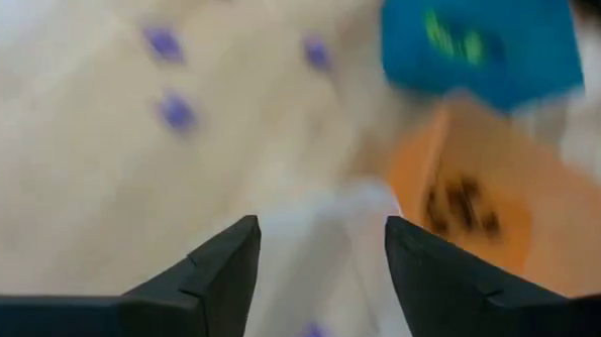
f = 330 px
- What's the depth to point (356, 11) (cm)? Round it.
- 33 centimetres, roughly.
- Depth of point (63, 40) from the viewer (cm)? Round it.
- 22 centimetres.
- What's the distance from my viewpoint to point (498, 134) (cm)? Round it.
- That's 27 centimetres.
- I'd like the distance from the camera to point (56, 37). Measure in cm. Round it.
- Roughly 22 centimetres.
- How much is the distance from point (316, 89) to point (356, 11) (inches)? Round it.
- That's roughly 4 inches.
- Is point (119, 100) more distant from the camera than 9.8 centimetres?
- Yep
